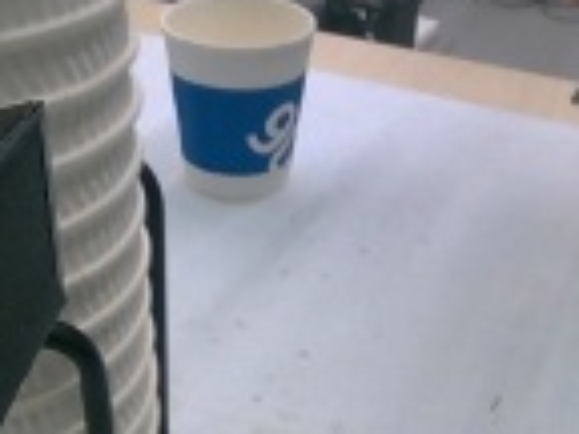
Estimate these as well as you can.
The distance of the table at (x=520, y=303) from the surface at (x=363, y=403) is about 10.1cm.
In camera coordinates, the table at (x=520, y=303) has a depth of 40.5cm.
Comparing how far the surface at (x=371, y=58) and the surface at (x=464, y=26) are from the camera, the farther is the surface at (x=464, y=26).
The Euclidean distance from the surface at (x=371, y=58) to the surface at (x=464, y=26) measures 192.0cm.
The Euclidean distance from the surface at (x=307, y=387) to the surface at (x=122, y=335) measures 14.6cm.
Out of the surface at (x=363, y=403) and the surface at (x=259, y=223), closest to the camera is the surface at (x=363, y=403).
